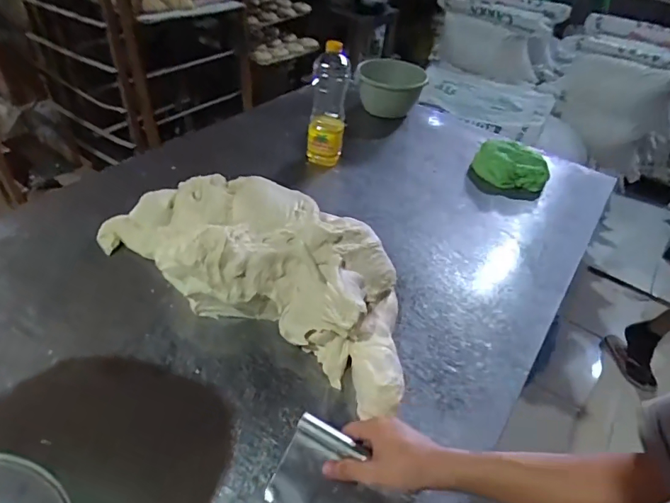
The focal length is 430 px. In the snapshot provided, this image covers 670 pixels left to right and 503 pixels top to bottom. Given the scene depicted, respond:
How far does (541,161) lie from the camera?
3.337 ft

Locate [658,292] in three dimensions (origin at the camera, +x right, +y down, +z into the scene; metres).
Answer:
(1.704, 0.215, 2.286)

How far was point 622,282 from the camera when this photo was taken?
7.339ft

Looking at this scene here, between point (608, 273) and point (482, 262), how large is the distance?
1797mm

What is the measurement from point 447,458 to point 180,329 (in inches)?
16.47

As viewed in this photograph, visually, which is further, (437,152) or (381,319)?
(437,152)

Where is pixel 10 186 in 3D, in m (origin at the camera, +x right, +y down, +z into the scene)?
(-1.169, -0.234, 1.565)

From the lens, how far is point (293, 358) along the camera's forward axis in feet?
2.118

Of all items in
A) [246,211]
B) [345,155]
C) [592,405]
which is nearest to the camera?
[246,211]

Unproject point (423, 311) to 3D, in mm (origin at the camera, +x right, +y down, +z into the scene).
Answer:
(146, 99, 721)

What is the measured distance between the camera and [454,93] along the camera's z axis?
1.610m

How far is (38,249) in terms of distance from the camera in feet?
2.414

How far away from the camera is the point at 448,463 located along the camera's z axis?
440 millimetres

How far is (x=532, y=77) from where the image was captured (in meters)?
1.872

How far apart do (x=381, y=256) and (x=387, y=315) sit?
91mm

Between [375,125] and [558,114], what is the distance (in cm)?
73.5

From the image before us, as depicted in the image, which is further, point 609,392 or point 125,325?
point 609,392

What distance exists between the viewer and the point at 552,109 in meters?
1.502

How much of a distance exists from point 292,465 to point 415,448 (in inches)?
5.59

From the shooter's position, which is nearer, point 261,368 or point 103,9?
point 261,368

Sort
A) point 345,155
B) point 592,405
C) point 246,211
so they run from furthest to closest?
point 592,405 > point 345,155 > point 246,211

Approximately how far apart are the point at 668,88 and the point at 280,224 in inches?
63.30

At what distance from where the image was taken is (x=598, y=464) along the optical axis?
1.305ft
